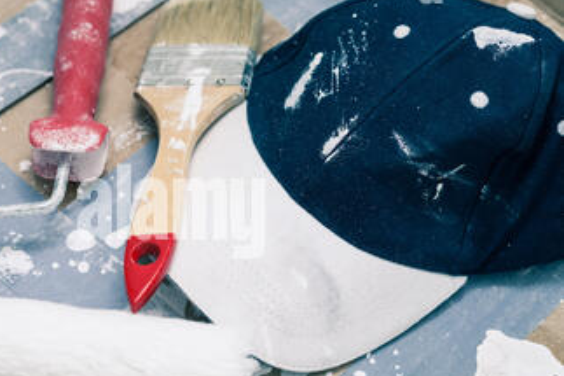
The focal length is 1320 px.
The red plastic piece at (77, 76) has a depth from the camera of 73.2 centimetres.
The wooden brush handle at (177, 149) and the metal ferrule at (198, 65) sit about 5.4 centimetres from each other.
The range from the camera to the paint brush is 73.7 centimetres.
The distance from the camera to the metal ferrule is 74.8 centimetres.
From the viewpoint of this photo, the wooden brush handle at (177, 149) is 72.8 centimetres away.
